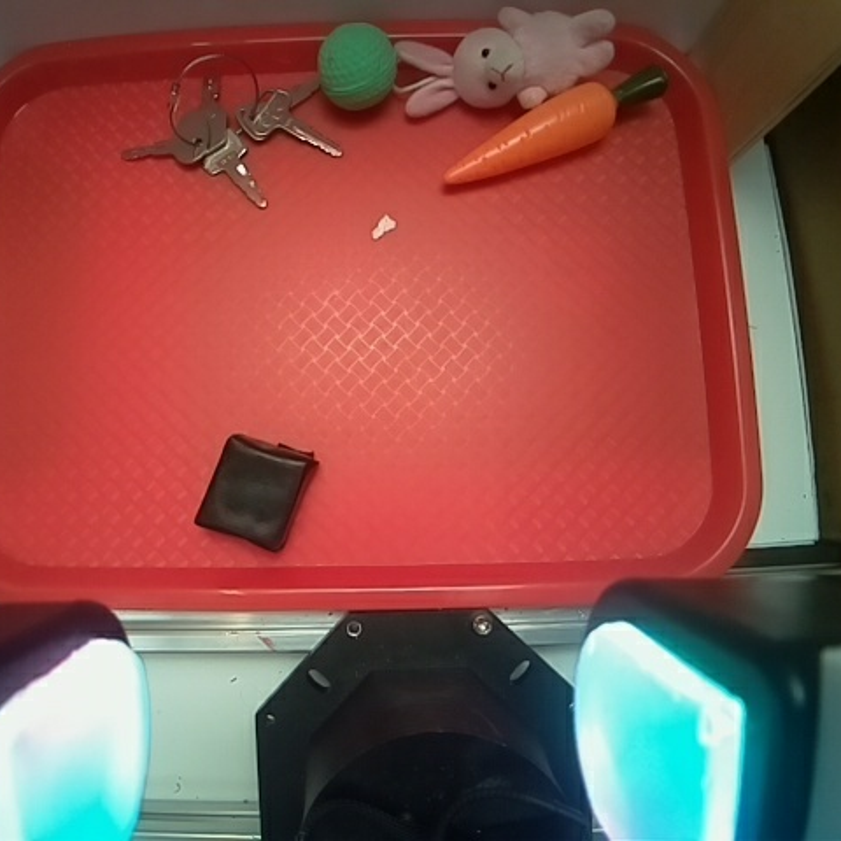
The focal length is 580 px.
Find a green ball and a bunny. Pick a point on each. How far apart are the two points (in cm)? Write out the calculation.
Green ball: pixel (356, 53), depth ≈ 28.6 cm
Bunny: pixel (531, 60), depth ≈ 28.1 cm
Gap across the image ≈ 8.9 cm
Depth gap = 28.6 - 28.1 = 0.5 cm
Total distance = √(gap across the image² + depth gap²) = √(8.9² + 0.5²) = 8.9 cm
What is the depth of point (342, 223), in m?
0.306
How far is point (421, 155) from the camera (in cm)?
30.8
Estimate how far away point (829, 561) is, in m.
0.292
